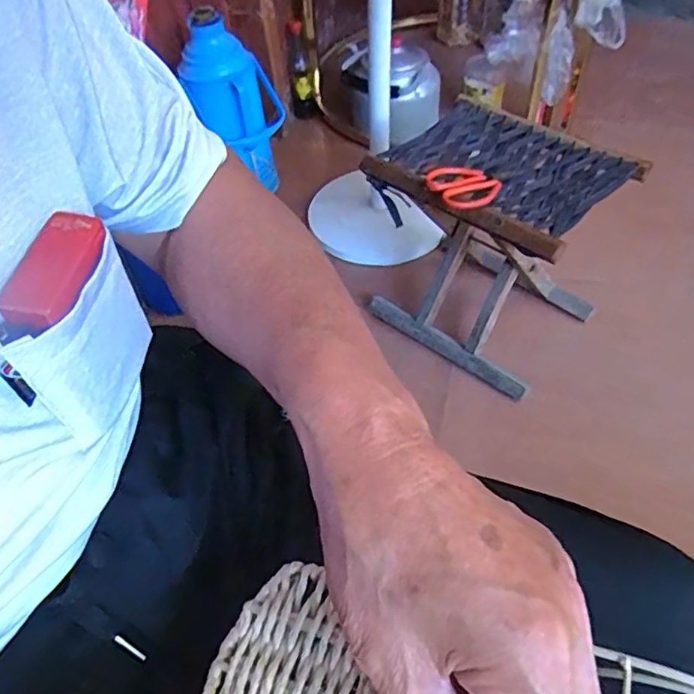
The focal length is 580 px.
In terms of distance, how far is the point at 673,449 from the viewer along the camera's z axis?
0.857 metres

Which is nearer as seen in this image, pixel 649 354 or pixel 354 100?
pixel 649 354

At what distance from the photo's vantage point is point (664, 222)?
124.4 centimetres

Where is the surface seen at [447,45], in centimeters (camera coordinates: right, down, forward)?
(28.0, -83.8, 162.3)

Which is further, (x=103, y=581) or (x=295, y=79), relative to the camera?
(x=295, y=79)

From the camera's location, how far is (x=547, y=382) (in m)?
0.973

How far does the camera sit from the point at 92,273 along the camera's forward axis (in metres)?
0.255

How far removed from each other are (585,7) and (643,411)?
769mm

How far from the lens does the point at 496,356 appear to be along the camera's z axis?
1.002 m

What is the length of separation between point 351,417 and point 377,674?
0.294 ft

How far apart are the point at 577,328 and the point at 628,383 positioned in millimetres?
128

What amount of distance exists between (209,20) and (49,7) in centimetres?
93.0

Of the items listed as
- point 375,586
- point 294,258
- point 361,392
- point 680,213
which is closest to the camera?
point 375,586

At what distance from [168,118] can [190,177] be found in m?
0.033

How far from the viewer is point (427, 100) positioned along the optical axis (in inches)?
49.87

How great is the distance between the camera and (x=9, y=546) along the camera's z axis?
0.869ft

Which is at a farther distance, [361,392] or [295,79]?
[295,79]

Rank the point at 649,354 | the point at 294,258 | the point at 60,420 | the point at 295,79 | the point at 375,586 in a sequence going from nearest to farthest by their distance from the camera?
the point at 375,586 < the point at 60,420 < the point at 294,258 < the point at 649,354 < the point at 295,79

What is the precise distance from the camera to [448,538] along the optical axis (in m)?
0.196

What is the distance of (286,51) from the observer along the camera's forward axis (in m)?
1.357

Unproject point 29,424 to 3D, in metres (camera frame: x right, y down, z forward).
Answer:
(-0.144, 0.035, 0.264)

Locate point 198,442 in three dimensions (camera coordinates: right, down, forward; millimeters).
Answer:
(-97, 63, 384)

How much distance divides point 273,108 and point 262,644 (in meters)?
1.066
